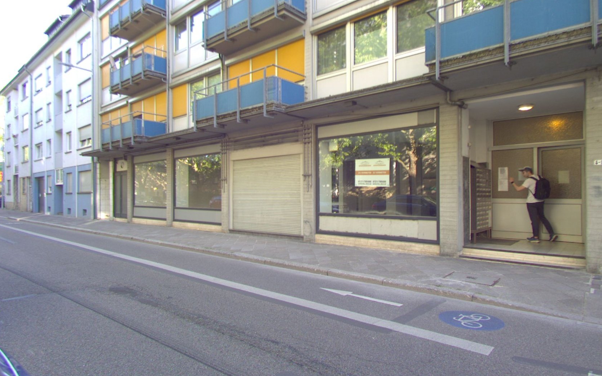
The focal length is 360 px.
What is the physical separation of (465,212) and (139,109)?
15.9 meters

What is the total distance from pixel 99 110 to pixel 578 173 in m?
22.5

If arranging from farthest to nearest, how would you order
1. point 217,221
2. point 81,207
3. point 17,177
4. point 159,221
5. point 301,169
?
point 17,177, point 81,207, point 159,221, point 217,221, point 301,169

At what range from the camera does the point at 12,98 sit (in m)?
36.7

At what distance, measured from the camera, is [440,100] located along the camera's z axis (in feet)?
26.6

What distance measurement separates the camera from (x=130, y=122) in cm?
1844

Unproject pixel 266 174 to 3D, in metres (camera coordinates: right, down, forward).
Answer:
(-1.13, -0.42, 11.86)

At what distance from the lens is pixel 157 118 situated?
16634 millimetres

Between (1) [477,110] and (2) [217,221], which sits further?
(2) [217,221]

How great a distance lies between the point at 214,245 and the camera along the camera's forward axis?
10573 mm

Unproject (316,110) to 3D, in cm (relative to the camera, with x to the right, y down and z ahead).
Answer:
(42, -201, 956)

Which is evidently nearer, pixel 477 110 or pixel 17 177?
pixel 477 110

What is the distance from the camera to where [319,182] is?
410 inches

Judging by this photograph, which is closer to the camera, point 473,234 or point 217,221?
point 473,234

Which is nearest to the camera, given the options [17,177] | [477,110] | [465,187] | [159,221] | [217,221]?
[465,187]

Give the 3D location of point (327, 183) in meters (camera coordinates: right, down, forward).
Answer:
(0.78, -0.13, 10.78)

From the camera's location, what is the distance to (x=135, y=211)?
18.1m

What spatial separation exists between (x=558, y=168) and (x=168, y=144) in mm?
13828

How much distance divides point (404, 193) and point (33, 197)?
32.0 meters

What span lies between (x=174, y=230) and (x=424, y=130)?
35.0ft

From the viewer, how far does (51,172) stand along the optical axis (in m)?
27.5

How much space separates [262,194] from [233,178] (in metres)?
1.64

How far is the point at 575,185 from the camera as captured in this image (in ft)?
27.9
